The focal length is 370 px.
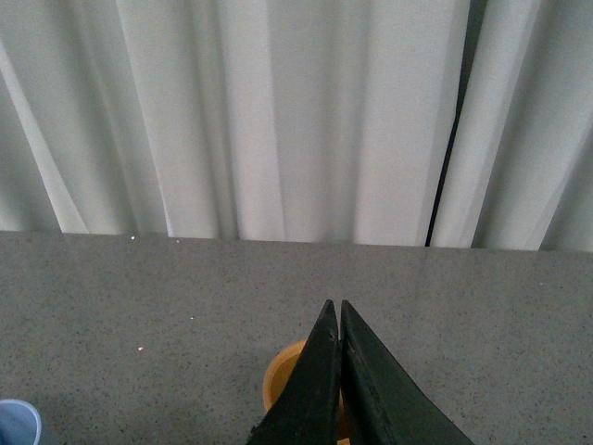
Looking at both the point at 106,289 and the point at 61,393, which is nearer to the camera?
the point at 61,393

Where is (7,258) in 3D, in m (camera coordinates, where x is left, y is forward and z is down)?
(0.462, 0.583, 0.049)

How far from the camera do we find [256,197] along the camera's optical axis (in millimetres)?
579

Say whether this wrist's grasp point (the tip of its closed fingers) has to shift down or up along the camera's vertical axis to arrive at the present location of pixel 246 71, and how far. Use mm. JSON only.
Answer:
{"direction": "up", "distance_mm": 221}

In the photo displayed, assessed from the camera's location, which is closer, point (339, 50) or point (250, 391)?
point (250, 391)

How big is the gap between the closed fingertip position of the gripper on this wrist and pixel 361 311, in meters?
0.40

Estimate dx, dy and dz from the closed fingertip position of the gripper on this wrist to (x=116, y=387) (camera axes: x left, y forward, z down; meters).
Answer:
(0.199, 0.286, 0.147)

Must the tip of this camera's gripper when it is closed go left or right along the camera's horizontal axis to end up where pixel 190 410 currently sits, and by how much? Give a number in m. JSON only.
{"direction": "left", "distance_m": 0.114}

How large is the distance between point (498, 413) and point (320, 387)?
1.260ft

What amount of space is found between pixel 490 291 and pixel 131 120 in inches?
23.44

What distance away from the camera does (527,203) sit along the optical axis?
56.2 cm

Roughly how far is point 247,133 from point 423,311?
33.9cm

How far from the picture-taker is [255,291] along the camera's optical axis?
515 mm

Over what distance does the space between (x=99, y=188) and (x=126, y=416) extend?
1.241 feet

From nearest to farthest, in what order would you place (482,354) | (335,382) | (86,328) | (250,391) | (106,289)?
(335,382) < (250,391) < (482,354) < (86,328) < (106,289)

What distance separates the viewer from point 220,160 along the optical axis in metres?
0.59

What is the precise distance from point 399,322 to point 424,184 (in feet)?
0.68

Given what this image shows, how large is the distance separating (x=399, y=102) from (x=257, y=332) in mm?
345

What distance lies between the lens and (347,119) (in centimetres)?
53.6

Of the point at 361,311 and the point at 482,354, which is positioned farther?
the point at 361,311

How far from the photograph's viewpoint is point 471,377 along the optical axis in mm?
396

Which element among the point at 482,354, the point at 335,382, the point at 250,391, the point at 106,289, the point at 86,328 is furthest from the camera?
the point at 106,289

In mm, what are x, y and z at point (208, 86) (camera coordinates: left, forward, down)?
(128, 528, -202)

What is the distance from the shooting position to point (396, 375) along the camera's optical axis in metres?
0.07

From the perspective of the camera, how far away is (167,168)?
0.56 m

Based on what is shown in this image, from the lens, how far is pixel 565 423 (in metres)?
0.35

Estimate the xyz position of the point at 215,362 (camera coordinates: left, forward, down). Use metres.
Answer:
(0.091, 0.412, 0.152)
